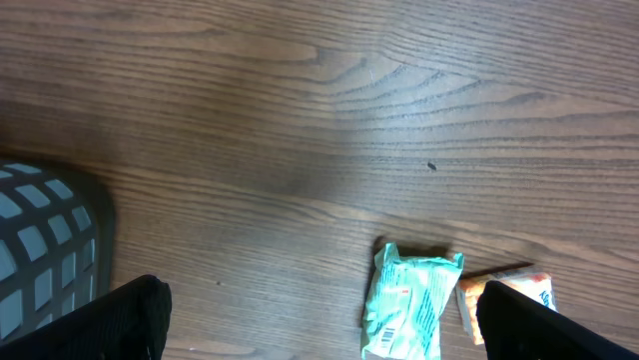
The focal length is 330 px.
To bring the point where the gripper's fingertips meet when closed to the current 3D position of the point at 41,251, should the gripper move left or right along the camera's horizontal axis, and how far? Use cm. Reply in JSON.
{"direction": "left", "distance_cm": 16.5}

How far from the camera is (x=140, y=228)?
0.290 meters

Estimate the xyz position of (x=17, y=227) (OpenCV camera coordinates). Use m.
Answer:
(-0.171, 0.026, 0.181)

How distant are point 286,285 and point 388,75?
0.674 ft

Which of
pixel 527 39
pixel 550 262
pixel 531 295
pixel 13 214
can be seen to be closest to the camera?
pixel 13 214

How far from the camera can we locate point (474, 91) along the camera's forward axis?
259mm

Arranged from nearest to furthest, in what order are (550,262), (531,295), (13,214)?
(13,214)
(531,295)
(550,262)

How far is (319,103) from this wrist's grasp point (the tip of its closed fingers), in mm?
193

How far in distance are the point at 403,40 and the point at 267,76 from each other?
0.362ft

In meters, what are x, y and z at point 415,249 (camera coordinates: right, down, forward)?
(0.086, 0.061, 0.292)

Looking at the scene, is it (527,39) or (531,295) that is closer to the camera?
(527,39)

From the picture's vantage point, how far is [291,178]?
0.910ft

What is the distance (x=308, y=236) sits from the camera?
290mm

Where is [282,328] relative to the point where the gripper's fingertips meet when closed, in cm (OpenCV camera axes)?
(-3.7, 10.9, 21.8)

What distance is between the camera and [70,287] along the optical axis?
0.221m

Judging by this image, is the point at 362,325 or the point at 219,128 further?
the point at 362,325

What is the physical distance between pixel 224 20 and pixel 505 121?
0.783 ft

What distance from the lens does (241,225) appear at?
288mm

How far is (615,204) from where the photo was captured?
0.919ft

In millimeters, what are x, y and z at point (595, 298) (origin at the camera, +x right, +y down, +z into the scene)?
(259, 110, 302)

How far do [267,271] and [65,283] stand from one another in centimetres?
14.8

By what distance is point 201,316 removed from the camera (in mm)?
312

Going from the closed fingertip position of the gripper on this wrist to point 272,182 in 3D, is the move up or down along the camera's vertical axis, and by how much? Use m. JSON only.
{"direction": "up", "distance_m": 0.033}

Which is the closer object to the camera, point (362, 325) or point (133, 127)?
point (133, 127)

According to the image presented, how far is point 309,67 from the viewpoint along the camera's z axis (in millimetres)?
256

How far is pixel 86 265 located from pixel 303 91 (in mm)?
211

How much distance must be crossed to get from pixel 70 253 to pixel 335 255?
0.199m
